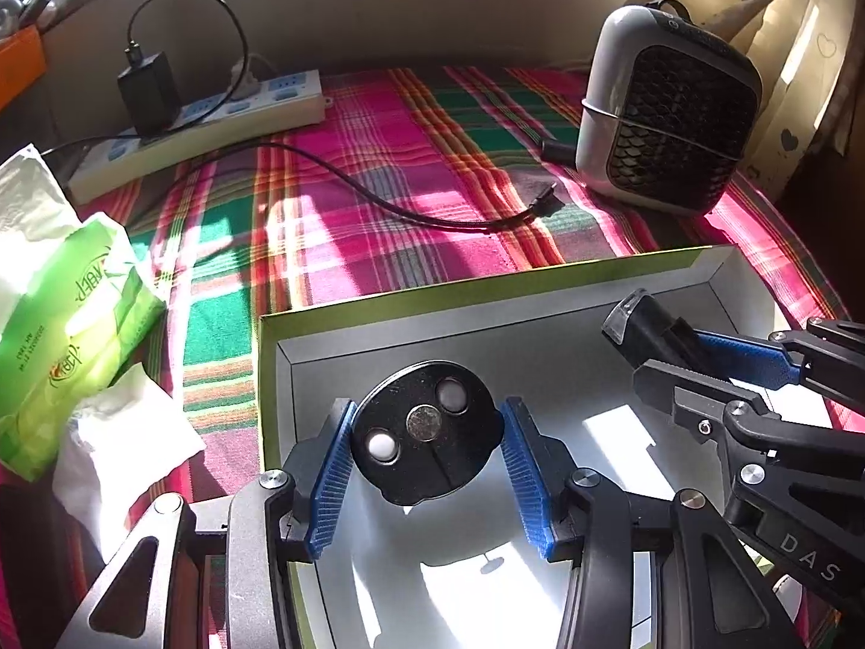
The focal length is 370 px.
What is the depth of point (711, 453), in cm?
12.5
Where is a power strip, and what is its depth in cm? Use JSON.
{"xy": [199, 131], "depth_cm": 22.8}
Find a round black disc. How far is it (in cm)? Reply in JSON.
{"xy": [424, 433], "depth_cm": 10.5}
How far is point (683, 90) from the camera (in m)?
0.141
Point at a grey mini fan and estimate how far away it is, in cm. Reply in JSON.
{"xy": [668, 106], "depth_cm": 15.2}
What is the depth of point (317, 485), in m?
0.077
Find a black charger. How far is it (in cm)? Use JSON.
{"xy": [147, 85], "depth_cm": 19.3}
